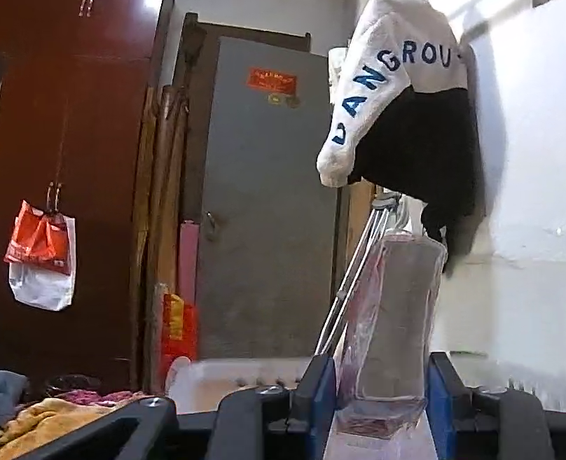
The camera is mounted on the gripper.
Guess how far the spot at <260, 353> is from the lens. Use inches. The z-distance from the camera to the spot at <260, 353> is 110.0in.
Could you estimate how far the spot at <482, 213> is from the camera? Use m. Seen from the camera, the spot at <482, 213> lies at a depth of 1.417m.
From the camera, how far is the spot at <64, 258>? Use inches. In this image, the depth of the spot at <64, 258> is roughly 88.9in.
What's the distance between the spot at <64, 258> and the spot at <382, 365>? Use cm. Measured point to point, the spot at <64, 258> and the spot at <382, 365> are 236.4cm apart.
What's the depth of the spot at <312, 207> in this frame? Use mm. Along the camera's viewing axis, the spot at <312, 207> is 2889mm out.
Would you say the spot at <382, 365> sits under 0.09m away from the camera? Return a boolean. False
